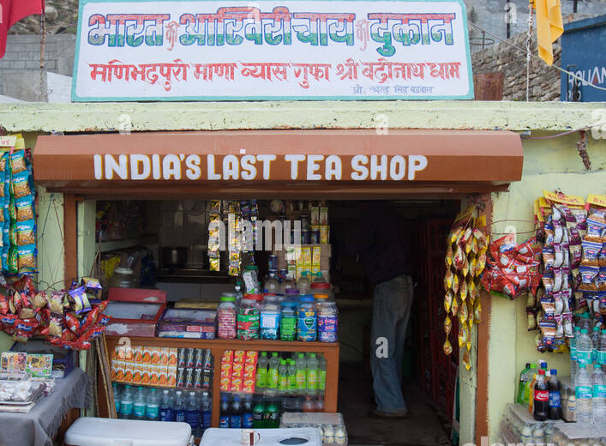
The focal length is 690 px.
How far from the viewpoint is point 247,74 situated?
243 inches

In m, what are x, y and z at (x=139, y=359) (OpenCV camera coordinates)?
(-1.49, 1.25, 6.16)

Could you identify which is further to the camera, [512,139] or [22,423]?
[512,139]

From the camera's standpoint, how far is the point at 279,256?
6.80m

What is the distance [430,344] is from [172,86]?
14.1 ft

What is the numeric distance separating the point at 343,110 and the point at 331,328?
6.30 ft

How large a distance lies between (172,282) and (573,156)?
4828 millimetres

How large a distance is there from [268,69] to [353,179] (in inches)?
55.7

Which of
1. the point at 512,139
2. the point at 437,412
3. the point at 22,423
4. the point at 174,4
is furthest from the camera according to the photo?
the point at 437,412

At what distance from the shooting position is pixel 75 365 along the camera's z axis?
577 cm

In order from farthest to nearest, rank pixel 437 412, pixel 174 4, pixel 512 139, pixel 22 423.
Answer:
1. pixel 437 412
2. pixel 174 4
3. pixel 512 139
4. pixel 22 423

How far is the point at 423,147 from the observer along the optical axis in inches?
210

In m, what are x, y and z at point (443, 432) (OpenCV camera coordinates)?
(1.45, 2.18, 7.17)

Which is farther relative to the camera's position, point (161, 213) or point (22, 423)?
point (161, 213)

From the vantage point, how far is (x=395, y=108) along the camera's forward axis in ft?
19.0

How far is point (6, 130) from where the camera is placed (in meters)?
5.76

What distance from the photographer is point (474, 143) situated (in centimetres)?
536

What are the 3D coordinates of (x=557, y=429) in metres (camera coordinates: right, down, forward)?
(1.88, 1.53, 5.18)

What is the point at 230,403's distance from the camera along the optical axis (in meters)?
6.32

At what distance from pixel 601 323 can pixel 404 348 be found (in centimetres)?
352

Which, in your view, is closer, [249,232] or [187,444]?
[187,444]

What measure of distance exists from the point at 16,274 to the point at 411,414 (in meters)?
4.51

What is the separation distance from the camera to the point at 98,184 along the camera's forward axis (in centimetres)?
566
